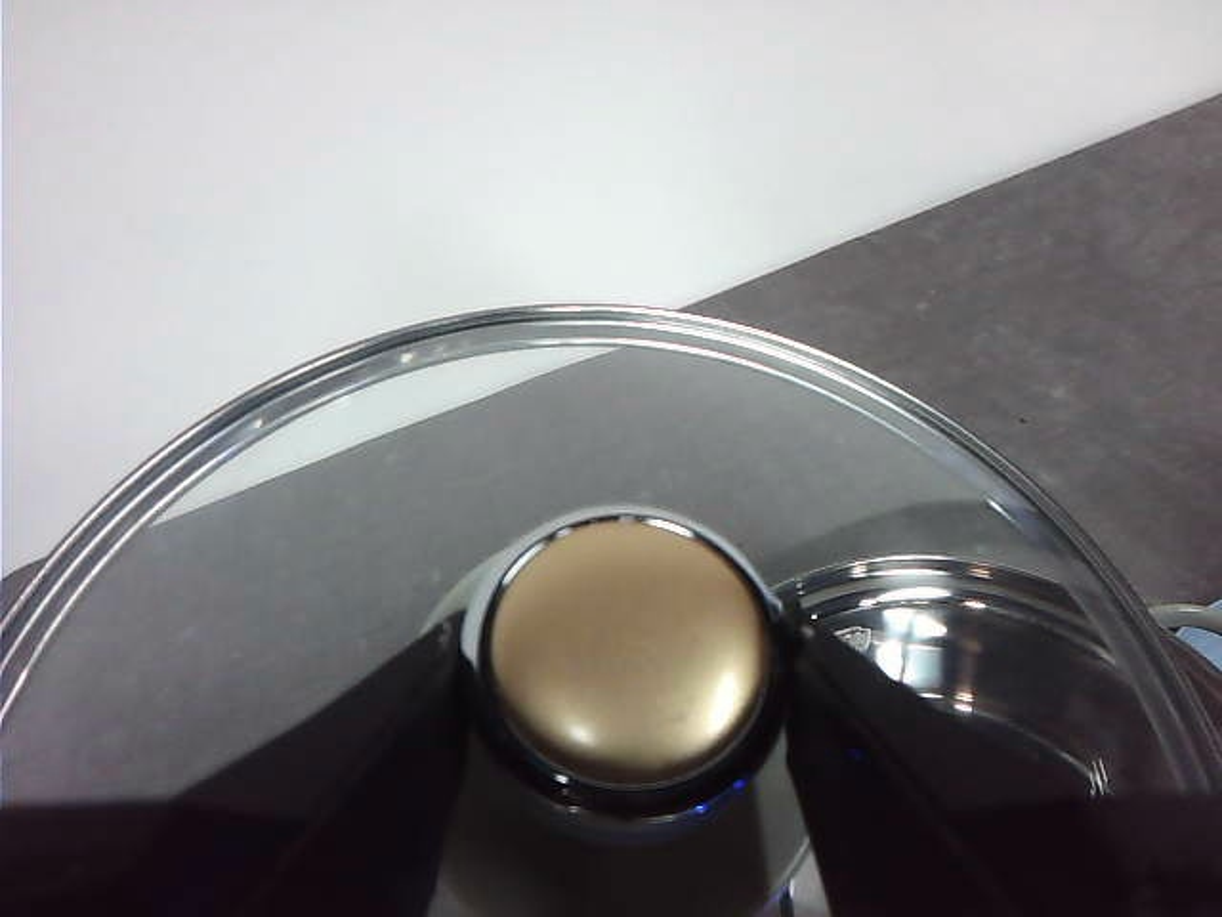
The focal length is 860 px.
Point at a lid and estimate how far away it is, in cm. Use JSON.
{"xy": [291, 545], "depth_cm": 67.4}
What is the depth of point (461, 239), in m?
0.715
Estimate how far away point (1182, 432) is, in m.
0.606
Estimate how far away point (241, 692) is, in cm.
56.6
